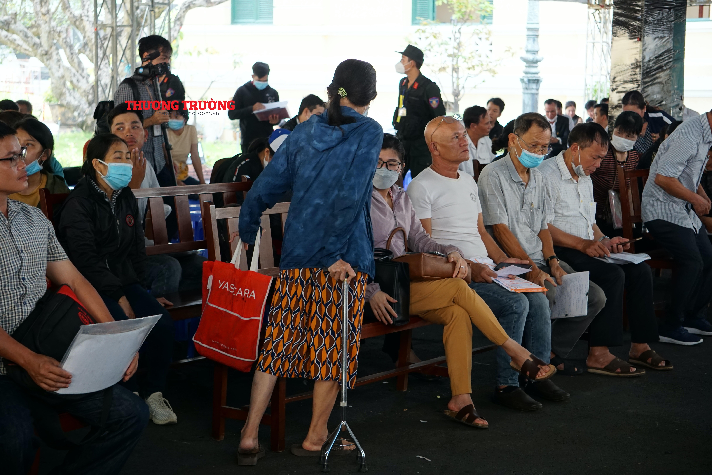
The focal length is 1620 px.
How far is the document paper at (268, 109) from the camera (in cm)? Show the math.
Edges: (253, 113), (286, 109)
Real size ~ 30.9 cm
Size in the image = sqrt((286 - 253)**2 + (113 - 109)**2) = 33 px
Depth = focal length * real size / size in the image = 1620 * 30.9 / 33 = 1516.9 cm
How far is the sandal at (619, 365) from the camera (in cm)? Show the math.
Edges: (587, 366), (645, 370)
Real size ~ 27.8 cm
Size in the image = sqrt((645 - 587)**2 + (370 - 366)**2) = 58 px
Depth = focal length * real size / size in the image = 1620 * 27.8 / 58 = 776.5 cm
